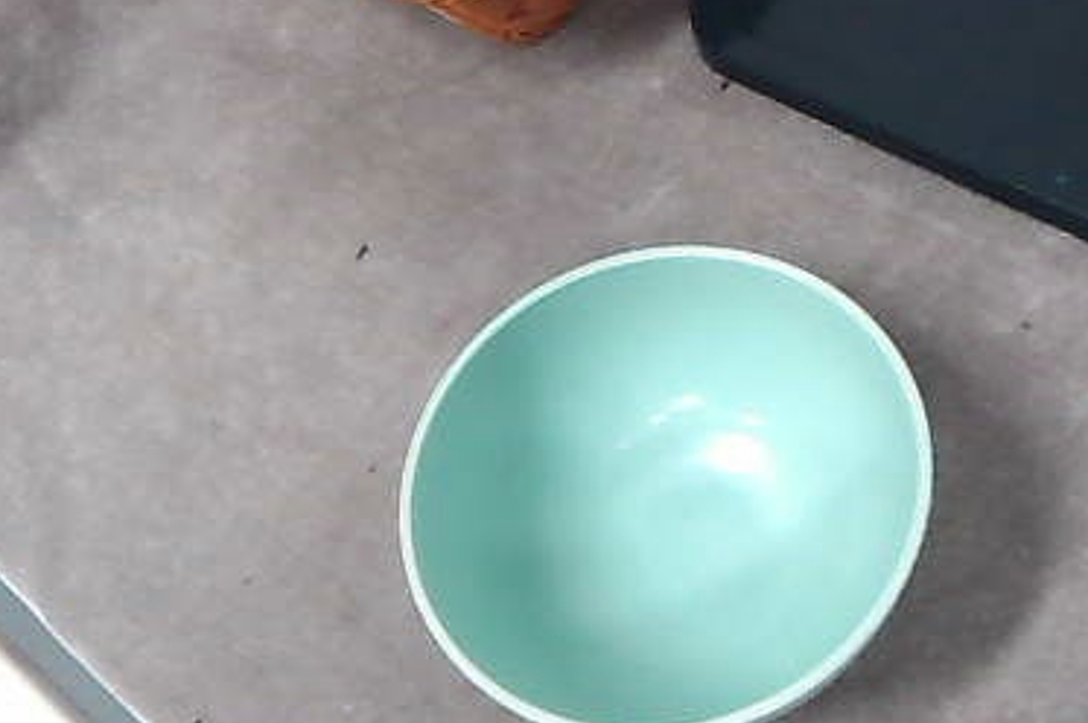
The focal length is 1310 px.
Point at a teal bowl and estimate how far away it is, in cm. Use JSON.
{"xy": [666, 508], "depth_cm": 34.9}
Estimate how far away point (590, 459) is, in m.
0.354
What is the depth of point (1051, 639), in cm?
30.5
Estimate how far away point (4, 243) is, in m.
0.477
